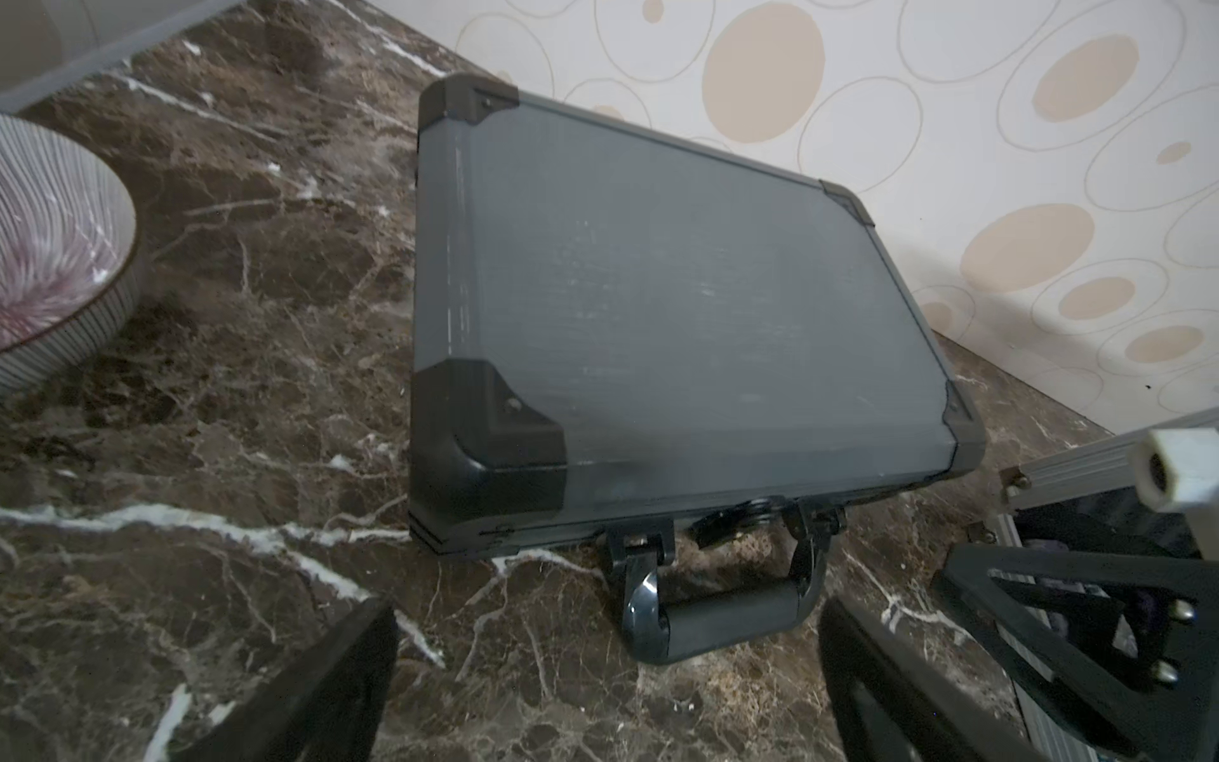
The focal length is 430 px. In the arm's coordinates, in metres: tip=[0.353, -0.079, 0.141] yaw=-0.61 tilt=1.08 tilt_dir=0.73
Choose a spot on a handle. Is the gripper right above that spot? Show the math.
Handle: pixel (726, 620)
Where the gripper would land: (493, 647)
Offset right in the image ≈ 0.115 m
Offset up in the image ≈ 0.012 m
Image right, in the arm's axes = (cos(yaw), sin(yaw)) = (cos(-0.61), sin(-0.61)) = (0.820, -0.573)
Image up, in the arm's axes = (-sin(yaw), cos(yaw)) = (0.573, 0.820)
Move = offset right × image right + offset up × image up = 0.115 × (0.820, -0.573) + 0.012 × (0.573, 0.820) = (0.101, -0.056) m
Goal = tip + move = (0.353, -0.079) + (0.101, -0.056) = (0.454, -0.135) m
Length of the move = √(0.101² + (-0.056)²) = 0.115 m
Lined up (within 0.02 m)? 0.115 ≥ 0.02, so no
